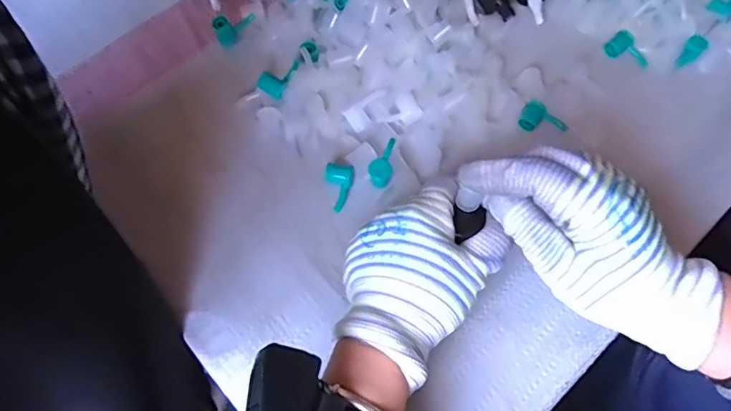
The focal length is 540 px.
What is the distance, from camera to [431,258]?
317 mm

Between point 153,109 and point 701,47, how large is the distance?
0.458 m

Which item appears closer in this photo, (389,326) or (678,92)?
(389,326)

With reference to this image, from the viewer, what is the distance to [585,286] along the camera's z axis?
0.295 metres

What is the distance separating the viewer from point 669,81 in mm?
461

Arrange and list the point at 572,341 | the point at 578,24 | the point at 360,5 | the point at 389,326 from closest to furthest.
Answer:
the point at 389,326 < the point at 572,341 < the point at 360,5 < the point at 578,24

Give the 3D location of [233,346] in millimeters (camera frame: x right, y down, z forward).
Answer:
(-88, 95, 362)

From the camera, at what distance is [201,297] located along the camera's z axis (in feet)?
1.223

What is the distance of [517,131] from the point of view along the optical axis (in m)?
0.432

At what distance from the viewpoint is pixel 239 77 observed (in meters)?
0.449

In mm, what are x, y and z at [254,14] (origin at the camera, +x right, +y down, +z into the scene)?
(-97, -167, 470)

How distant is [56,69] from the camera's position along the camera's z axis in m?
0.457

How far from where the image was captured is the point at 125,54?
46.6cm

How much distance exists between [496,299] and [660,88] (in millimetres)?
244

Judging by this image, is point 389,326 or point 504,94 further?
point 504,94

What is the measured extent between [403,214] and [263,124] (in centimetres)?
16.0

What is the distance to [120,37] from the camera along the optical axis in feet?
1.567

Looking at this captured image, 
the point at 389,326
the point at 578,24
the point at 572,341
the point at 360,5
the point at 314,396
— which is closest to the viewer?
the point at 314,396

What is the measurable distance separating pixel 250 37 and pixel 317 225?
187 mm

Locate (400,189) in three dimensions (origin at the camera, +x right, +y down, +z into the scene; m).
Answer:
(0.026, -0.012, 0.405)

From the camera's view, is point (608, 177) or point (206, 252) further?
point (206, 252)

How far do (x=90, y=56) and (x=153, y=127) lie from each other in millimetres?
110

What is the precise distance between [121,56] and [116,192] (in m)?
0.147
